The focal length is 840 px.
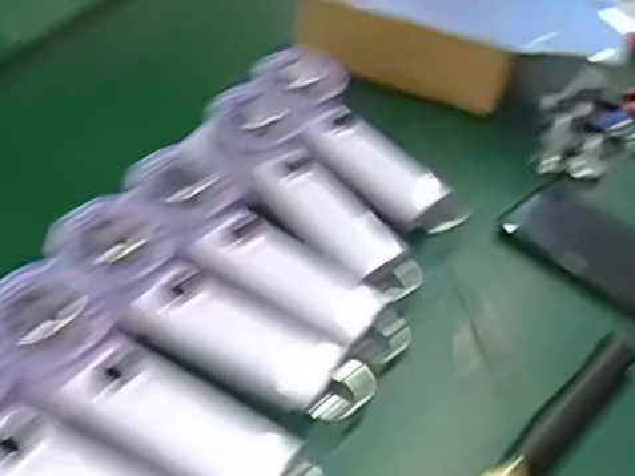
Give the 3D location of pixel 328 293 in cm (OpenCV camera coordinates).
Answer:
(0.7, 3.4, 52.1)

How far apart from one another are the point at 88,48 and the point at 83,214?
0.43 metres

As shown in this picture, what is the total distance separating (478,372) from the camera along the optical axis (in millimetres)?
513

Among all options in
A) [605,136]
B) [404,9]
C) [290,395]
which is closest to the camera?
[290,395]

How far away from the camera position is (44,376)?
41.6 centimetres

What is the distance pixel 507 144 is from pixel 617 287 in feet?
0.53

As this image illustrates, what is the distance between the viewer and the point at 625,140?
0.73 m

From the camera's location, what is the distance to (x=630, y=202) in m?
0.68

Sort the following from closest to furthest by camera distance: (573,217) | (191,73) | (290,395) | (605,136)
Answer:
(290,395) < (573,217) < (605,136) < (191,73)

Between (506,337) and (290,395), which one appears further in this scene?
(506,337)

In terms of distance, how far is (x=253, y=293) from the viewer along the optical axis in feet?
1.65

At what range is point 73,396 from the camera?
0.42m

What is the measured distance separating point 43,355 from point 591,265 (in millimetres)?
416

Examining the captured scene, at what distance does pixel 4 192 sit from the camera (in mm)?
847

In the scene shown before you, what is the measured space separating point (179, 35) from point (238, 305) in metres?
0.45

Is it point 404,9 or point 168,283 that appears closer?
point 168,283

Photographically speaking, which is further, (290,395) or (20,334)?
(290,395)

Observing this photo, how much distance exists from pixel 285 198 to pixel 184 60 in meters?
0.34

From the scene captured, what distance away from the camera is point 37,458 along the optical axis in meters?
0.40

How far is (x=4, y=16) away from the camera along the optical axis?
33.72 inches

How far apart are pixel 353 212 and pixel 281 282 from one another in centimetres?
8.9

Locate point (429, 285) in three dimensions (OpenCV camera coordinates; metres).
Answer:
(0.074, 0.031, 0.551)

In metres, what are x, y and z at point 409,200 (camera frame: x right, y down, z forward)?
(0.068, -0.028, 0.616)
